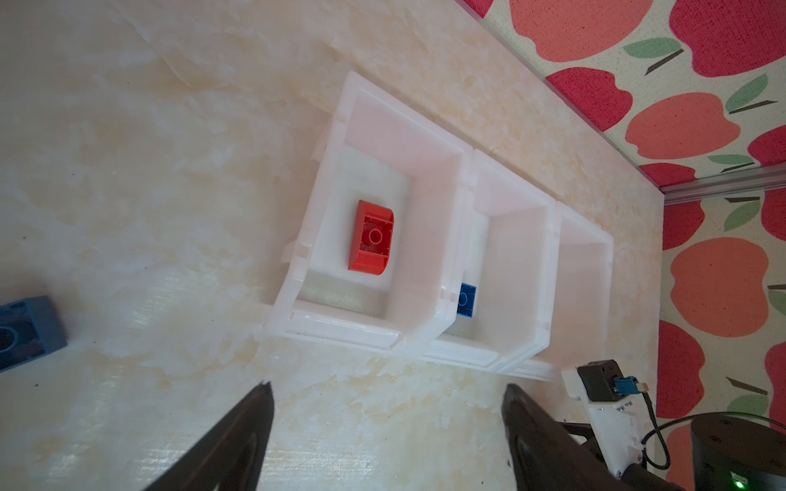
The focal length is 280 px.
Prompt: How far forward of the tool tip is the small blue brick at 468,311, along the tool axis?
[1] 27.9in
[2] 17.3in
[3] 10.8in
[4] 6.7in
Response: [4]

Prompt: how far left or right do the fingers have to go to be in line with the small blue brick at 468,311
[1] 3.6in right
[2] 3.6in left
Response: [1]

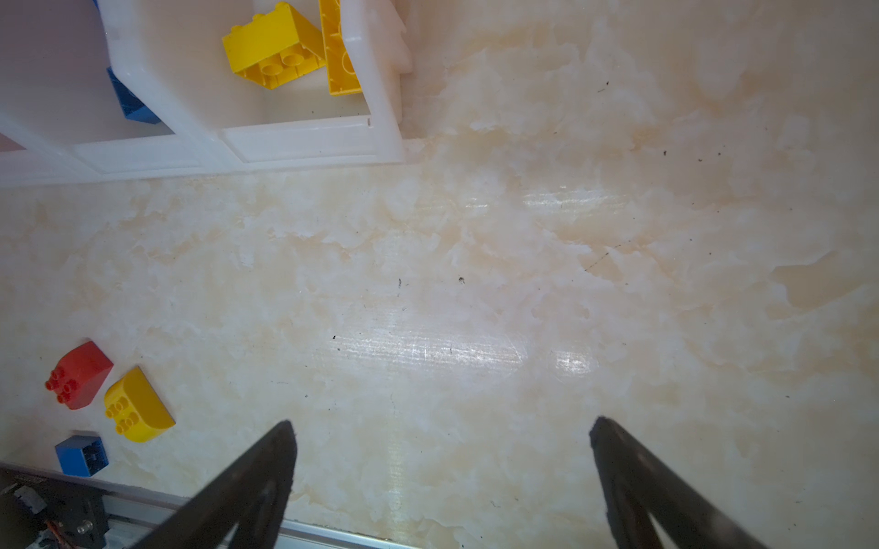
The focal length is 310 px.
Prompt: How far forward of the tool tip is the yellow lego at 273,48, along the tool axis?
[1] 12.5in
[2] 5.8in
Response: [2]

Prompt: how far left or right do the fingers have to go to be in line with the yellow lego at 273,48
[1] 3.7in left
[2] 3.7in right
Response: [1]

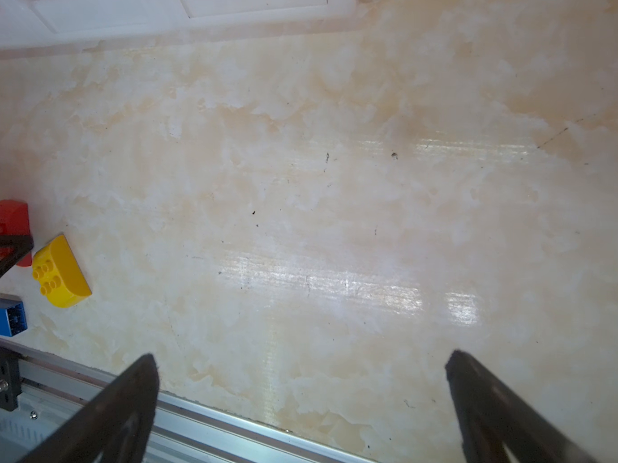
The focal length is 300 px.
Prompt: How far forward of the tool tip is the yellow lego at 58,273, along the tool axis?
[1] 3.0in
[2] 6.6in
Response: [2]

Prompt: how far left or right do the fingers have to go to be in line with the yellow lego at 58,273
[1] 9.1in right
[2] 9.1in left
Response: [2]

